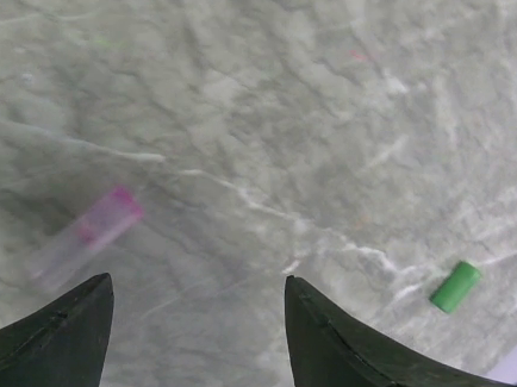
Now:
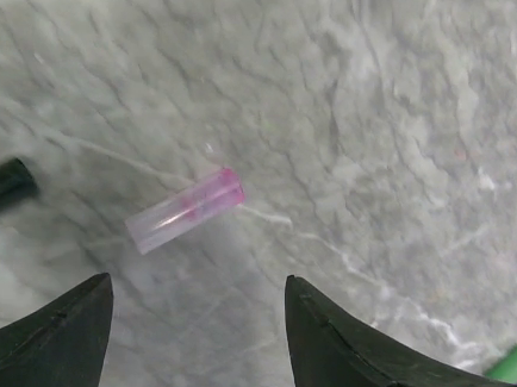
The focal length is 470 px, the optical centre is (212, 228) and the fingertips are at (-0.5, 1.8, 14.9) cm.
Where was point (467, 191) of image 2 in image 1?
[374, 97]
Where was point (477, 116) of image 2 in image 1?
[369, 5]
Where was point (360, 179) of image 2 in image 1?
[239, 96]
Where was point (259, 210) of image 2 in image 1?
[118, 149]
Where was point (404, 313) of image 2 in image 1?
[328, 246]
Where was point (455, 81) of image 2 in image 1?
out of view
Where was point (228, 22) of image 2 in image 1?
out of view
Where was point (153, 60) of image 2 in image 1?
out of view
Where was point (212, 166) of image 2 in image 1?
[40, 100]
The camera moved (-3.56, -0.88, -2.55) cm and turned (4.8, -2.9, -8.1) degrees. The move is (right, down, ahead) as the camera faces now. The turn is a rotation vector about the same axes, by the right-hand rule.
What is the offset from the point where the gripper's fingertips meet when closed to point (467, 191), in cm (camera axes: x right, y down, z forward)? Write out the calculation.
Same point in image 1: (374, 97)
Lens distortion: small
Corrected for the turn = (374, 97) rotated by (-4.8, 2.9, 8.1) degrees = (412, 162)
Parallax in x = 412 − 467 = -55 px
Pixels from centre = 412 − 212 = 200 px
Depth = (focal length × move right − pixels from centre × move ahead) / parallax = (470 × (-3.56) − 200 × (-2.55)) / (-55) = (-1673.2 − (-510)) / (-55) = -1163.2 / (-55) = 21.1 cm
Right of the camera ≈ 11.6 cm
Down from the camera ≈ -1.7 cm
From the fingertips = (right, down, depth) − fingertips = (11.6, -1.7, 21.1) − (-0.5, 1.8, 14.9) = (12.1, -3.5, 6.2) cm
Between the fingers? no
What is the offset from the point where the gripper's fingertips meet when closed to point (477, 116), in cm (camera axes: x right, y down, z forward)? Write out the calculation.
Same point in image 1: (369, 5)
Lens distortion: small
Corrected for the turn = (369, 5) rotated by (-4.8, 2.9, 8.1) degrees = (417, 73)
Parallax in x = 417 − 477 = -60 px
Pixels from centre = 417 − 212 = 205 px
Depth = (focal length × move right − pixels from centre × move ahead) / parallax = (470 × (-3.56) − 205 × (-2.55)) / (-60) = (-1673.2 − (-522.75)) / (-60) = -1150.45 / (-60) = 19.2 cm
Right of the camera = (x − centre x) × depth / focal length = (477 − 212) × 19.2 / 470 = 10.8 cm
Down from the camera = (y − centre y) × depth / focal length = (116 − 228) × 19.2 / 470 = -4.6 cm
From the fingertips = (right, down, depth) − fingertips = (10.8, -4.6, 19.2) − (-0.5, 1.8, 14.9) = (11.3, -6.4, 4.3) cm
Between the fingers? no
